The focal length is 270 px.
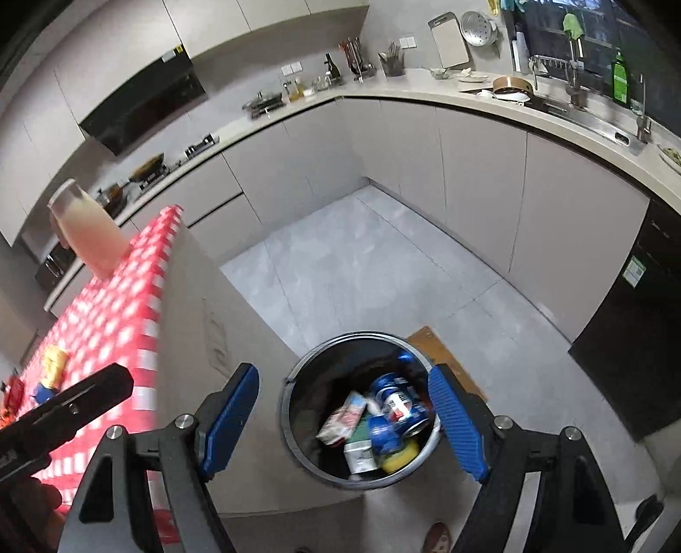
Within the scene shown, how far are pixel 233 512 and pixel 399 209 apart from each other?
70.86 inches

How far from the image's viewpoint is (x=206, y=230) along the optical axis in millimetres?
1735

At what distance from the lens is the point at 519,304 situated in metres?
1.047

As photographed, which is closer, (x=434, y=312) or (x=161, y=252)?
(x=161, y=252)

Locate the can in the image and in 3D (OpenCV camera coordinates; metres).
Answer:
(399, 405), at (0.096, 0.210, 0.394)

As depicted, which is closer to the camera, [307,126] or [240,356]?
[240,356]

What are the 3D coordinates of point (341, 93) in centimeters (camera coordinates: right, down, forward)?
(0.5, -122.4, 148.0)

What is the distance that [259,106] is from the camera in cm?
162.9

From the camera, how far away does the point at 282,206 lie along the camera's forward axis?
6.256 ft

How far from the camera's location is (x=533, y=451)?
5.5cm

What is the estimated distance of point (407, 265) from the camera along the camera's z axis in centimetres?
141.7

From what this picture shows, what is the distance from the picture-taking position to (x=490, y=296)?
1126mm

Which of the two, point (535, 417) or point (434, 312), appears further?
point (434, 312)

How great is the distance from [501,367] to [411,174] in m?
1.102

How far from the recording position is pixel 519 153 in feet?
2.198

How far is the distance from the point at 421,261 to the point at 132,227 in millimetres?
1896

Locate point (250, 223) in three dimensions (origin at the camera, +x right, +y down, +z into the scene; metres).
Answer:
(-0.659, -0.396, 1.875)

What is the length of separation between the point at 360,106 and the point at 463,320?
1343 millimetres
